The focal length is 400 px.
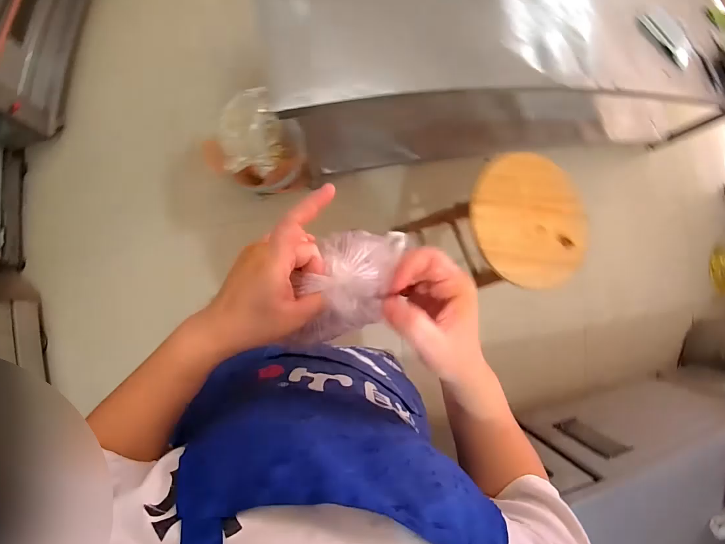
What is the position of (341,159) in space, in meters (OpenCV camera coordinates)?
(-0.063, -0.355, 1.232)

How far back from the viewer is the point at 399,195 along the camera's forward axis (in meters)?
1.402

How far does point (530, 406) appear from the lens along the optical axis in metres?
1.341

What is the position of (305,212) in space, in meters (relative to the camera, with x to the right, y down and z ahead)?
(-0.043, -0.046, 0.302)

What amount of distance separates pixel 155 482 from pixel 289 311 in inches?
6.60

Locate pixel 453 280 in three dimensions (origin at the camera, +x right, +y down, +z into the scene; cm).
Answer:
(7.1, 0.6, 30.8)

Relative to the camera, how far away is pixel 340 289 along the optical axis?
0.335 metres

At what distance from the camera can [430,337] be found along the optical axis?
29.2 centimetres

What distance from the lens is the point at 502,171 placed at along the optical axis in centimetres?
77.0

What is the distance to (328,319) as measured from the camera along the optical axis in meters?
0.389

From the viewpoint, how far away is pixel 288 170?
3.860 feet

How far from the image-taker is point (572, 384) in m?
1.294

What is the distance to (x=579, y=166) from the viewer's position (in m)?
1.316

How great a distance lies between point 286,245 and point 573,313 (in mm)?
1242
